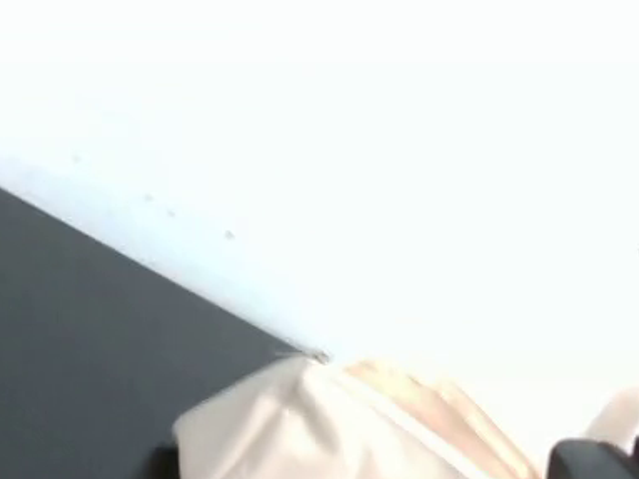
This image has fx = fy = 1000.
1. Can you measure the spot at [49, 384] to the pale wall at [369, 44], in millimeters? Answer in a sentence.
The direct distance between the spot at [49, 384] and the pale wall at [369, 44] works out to 305 mm.
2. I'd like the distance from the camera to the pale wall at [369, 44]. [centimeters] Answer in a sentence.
From the viewpoint of this photo, the pale wall at [369, 44] is 65.5 cm away.
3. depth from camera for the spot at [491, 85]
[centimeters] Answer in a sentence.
Relative to the camera, the spot at [491, 85] sits at a depth of 68.0 cm.
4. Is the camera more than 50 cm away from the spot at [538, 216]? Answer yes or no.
yes
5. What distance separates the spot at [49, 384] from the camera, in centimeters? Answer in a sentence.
In this image, the depth of the spot at [49, 384] is roughly 49.2 cm.
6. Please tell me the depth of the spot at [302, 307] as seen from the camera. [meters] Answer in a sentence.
The camera sees the spot at [302, 307] at a depth of 0.763 m.
